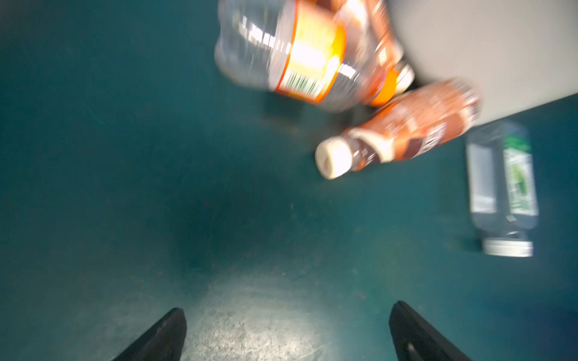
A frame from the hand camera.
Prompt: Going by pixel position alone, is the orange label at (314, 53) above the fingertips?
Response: yes

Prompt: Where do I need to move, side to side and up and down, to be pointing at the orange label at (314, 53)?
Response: right 22 millimeters; up 107 millimeters

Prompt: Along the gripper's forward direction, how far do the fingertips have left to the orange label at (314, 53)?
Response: approximately 102 millimeters

